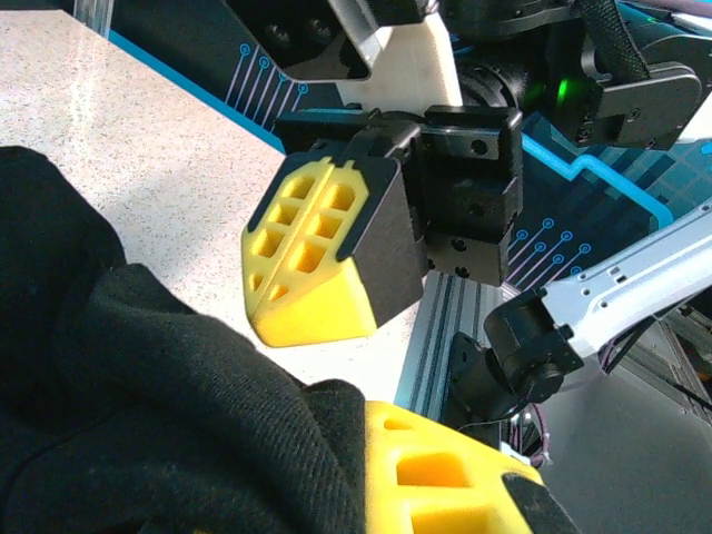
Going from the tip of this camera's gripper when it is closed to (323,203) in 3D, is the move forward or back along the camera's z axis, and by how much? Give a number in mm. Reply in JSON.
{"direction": "forward", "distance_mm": 54}

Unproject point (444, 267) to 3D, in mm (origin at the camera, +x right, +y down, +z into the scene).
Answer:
(38, 1, 185)

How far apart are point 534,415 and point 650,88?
42.4 centimetres

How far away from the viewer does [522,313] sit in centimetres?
41.3

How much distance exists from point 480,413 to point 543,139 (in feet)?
1.329

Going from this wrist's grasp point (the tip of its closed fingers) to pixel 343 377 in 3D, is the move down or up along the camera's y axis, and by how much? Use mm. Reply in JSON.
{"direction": "down", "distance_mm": 76}

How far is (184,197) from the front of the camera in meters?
0.503

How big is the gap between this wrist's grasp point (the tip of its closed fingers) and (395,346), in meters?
0.412

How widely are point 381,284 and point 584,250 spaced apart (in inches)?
25.49

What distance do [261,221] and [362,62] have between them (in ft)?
0.212

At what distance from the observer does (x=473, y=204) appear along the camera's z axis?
159 mm

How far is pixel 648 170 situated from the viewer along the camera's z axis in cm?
60.8

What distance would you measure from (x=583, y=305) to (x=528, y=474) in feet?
1.182

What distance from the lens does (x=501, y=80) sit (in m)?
0.200

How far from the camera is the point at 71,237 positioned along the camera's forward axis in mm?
350

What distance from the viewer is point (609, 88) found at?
0.192 m

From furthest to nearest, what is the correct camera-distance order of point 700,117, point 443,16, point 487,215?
point 700,117 → point 443,16 → point 487,215

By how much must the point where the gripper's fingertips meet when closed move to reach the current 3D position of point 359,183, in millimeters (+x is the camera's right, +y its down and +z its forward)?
(0, -62, 50)

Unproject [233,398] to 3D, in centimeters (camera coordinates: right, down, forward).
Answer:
(-1.9, 2.1, 6.7)

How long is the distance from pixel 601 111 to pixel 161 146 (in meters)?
0.513

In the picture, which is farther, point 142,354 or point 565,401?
point 565,401

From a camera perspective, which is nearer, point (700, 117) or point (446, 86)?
point (446, 86)

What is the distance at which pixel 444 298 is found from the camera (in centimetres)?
62.3

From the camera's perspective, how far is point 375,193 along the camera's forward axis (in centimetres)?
13.8

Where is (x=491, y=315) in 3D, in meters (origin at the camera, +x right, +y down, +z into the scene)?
(0.137, 0.050, 0.439)

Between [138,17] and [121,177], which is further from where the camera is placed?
[138,17]

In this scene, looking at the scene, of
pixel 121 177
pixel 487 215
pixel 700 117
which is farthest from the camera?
pixel 121 177
